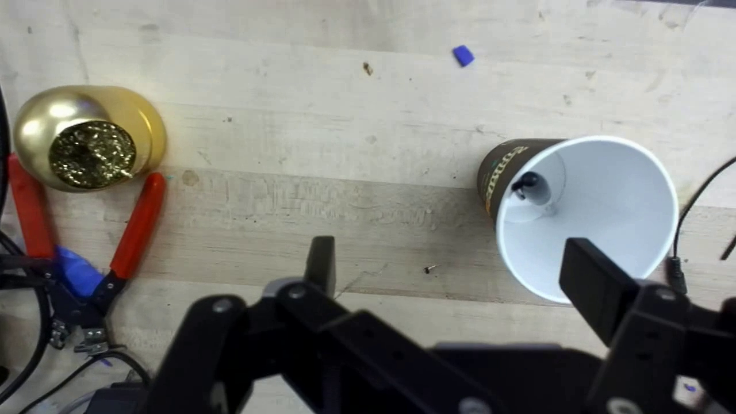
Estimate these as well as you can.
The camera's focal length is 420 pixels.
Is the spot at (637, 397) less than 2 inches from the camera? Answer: Nope
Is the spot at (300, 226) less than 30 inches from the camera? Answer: Yep
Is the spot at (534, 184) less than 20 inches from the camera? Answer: Yep
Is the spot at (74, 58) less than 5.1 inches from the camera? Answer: Nope
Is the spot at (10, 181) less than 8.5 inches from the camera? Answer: Nope
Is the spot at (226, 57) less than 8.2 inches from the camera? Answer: Nope
